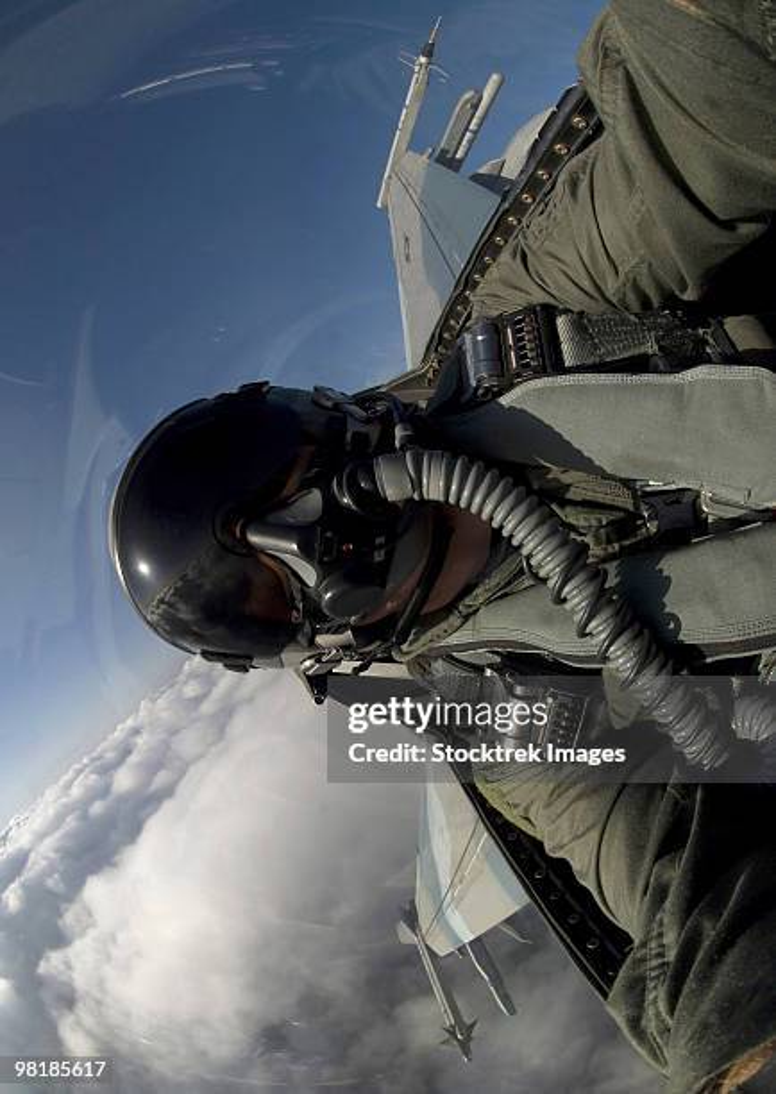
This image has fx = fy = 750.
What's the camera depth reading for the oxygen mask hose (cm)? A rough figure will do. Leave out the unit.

59

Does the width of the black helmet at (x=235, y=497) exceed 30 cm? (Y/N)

N

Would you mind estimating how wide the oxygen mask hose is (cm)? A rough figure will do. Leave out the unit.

4

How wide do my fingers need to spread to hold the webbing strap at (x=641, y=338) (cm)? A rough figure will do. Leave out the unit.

4

